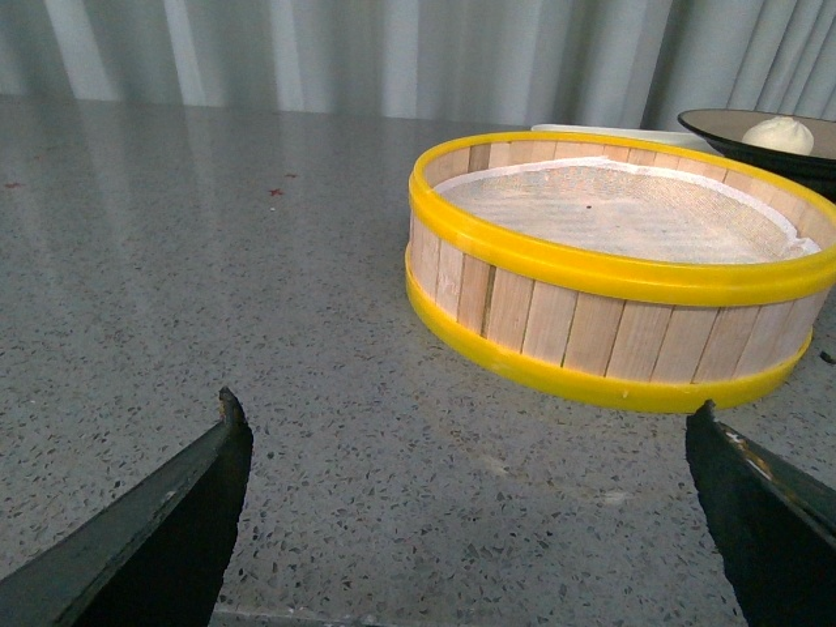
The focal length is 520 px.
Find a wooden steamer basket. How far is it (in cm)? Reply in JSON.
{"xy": [593, 327], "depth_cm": 20.5}
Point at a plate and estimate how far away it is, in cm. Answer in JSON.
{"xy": [802, 170], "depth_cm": 34.2}
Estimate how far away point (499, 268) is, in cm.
21.3
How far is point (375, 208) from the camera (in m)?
0.415
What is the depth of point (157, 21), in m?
0.695
